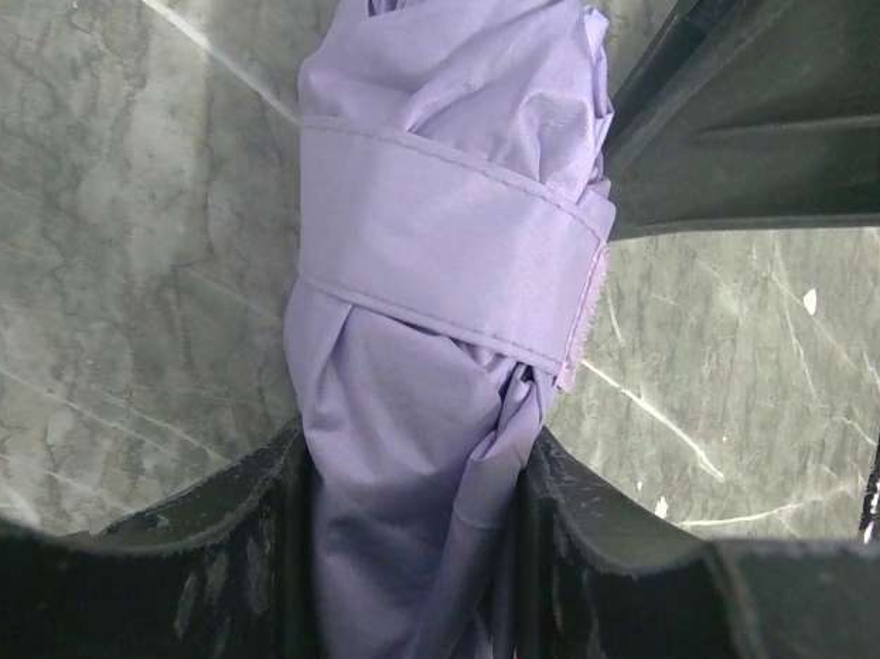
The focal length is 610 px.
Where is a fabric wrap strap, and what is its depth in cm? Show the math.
Pixel: (446, 241)
Edges: (302, 195), (587, 288)
Size in the image = √((587 - 302)² + (288 - 195)²) = 300 px
Real size ≈ 5.5 cm
Depth = focal length · real size / size in the image = 610 · 5.5 / 300 = 11.2 cm
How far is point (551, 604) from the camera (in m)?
0.07
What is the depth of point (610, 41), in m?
0.18
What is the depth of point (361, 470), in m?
0.10
